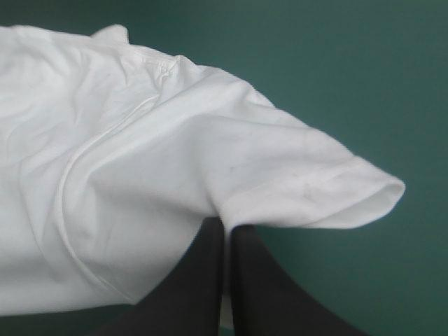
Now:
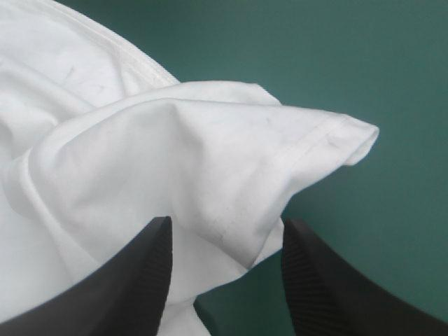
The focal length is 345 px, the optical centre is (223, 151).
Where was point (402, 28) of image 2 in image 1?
out of view
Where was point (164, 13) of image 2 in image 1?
out of view
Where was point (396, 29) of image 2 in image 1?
out of view
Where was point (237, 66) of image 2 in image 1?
out of view
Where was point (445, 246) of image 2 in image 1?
[384, 63]
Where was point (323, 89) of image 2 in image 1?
out of view
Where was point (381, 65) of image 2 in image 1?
out of view
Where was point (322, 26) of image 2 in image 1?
out of view
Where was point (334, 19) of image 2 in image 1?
out of view
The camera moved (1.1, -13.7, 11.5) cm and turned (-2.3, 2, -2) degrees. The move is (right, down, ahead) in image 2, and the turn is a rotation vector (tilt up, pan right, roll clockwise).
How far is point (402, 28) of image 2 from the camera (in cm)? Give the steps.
In image 1: out of view, so can't triangulate
Depth: about 19.9 cm
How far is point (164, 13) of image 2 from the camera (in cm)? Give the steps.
In image 1: out of view, so can't triangulate
Depth: about 21.1 cm
